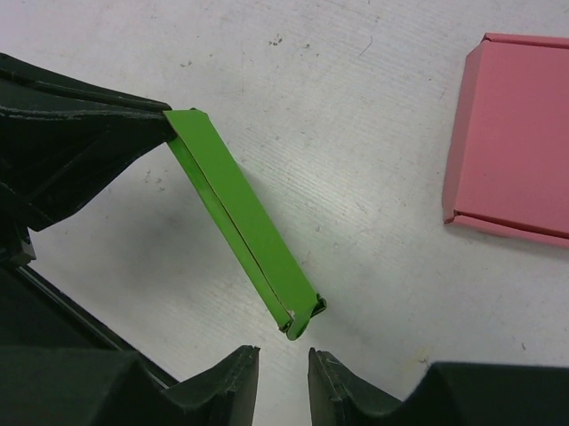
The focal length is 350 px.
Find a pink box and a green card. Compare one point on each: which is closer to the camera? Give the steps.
Pink box: at (507, 179), depth ≈ 20.7 cm
Green card: at (226, 193), depth ≈ 17.5 cm
Depths: 17.5 < 20.7
Closer: green card
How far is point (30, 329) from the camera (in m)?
0.28
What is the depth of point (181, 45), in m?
0.28
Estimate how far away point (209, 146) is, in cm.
18.1
